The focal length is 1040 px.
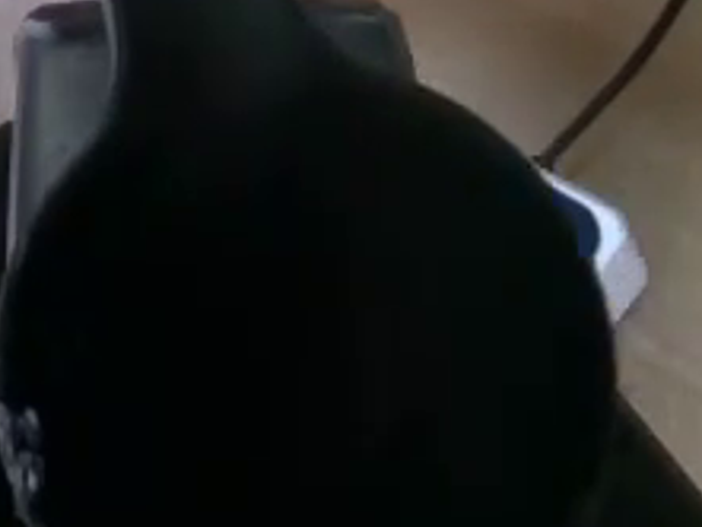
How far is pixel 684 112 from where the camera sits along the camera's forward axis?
1.210 ft

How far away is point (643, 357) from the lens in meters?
0.351

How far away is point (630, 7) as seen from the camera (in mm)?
384

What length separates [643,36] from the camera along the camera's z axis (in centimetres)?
37.9

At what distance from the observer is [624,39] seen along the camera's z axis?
38.2cm
